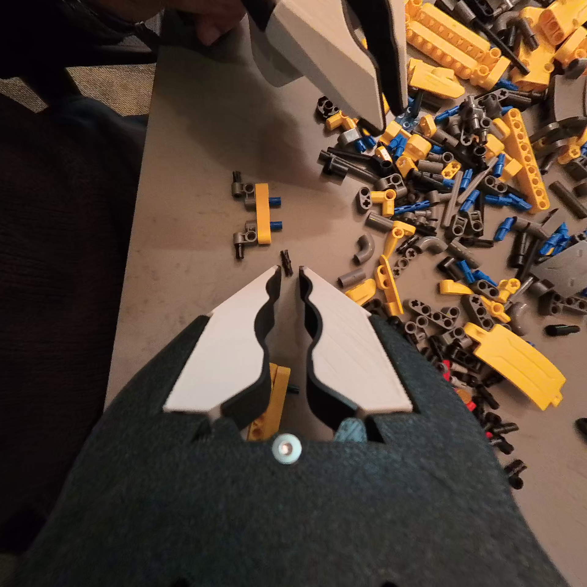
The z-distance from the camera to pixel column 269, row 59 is 4.9 in.
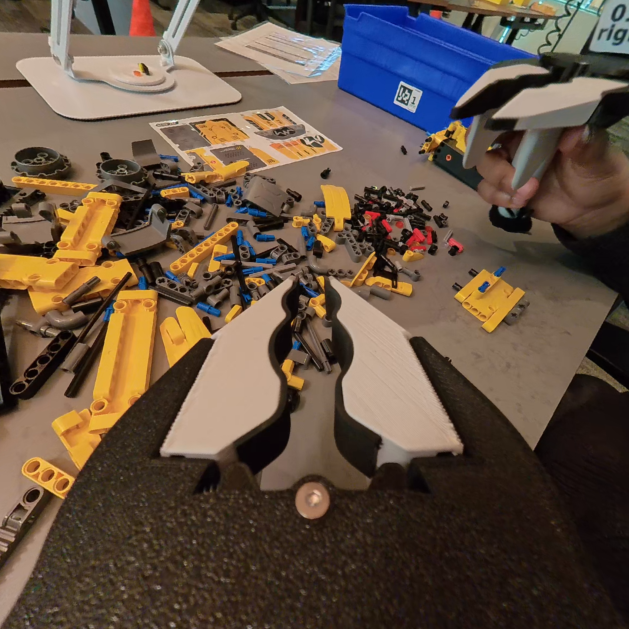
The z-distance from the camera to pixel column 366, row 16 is 17.0 in.
